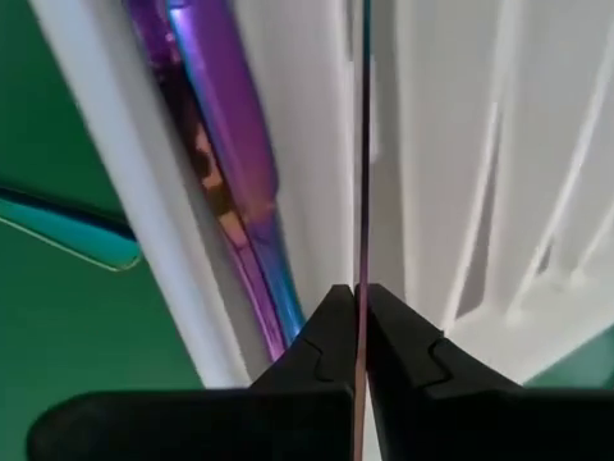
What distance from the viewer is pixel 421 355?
67mm

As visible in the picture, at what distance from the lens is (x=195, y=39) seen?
0.125 metres

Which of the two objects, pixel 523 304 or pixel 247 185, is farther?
pixel 523 304

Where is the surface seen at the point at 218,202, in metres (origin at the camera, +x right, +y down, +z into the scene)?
(-0.032, -0.010, 0.152)

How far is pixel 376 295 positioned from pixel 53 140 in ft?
0.356

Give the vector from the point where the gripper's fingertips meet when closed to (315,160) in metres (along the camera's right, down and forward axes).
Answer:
(-0.009, -0.048, 0.054)

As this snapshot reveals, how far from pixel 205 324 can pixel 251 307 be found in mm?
20

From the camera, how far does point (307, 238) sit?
177 millimetres

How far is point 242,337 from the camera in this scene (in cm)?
18.4

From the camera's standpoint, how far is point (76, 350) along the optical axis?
0.533ft

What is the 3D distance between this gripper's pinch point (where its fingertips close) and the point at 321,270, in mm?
80

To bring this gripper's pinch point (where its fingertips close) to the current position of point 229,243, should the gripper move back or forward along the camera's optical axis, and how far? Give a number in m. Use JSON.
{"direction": "forward", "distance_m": 0.052}

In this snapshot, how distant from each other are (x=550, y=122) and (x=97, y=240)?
0.748ft

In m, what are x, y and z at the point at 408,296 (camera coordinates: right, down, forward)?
(0.057, 0.037, 0.229)

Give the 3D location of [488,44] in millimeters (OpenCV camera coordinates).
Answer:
(79, -81, 179)

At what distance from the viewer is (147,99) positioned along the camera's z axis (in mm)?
128

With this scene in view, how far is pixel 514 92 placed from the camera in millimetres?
198

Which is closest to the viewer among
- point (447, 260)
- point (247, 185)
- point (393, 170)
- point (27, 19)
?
point (27, 19)

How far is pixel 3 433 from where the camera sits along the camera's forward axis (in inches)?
6.47

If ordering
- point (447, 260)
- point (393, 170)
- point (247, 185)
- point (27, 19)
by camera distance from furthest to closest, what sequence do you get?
point (447, 260)
point (393, 170)
point (247, 185)
point (27, 19)

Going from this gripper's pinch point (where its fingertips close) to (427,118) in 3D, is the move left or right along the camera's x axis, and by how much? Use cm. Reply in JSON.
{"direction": "right", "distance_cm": 4.1}

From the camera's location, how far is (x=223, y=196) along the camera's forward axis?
151 mm

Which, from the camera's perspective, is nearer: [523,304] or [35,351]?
[35,351]

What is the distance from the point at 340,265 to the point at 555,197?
156 mm

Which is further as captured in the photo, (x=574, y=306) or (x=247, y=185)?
(x=574, y=306)

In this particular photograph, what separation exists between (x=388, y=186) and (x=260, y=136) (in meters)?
0.068

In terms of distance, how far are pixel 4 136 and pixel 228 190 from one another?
68 millimetres
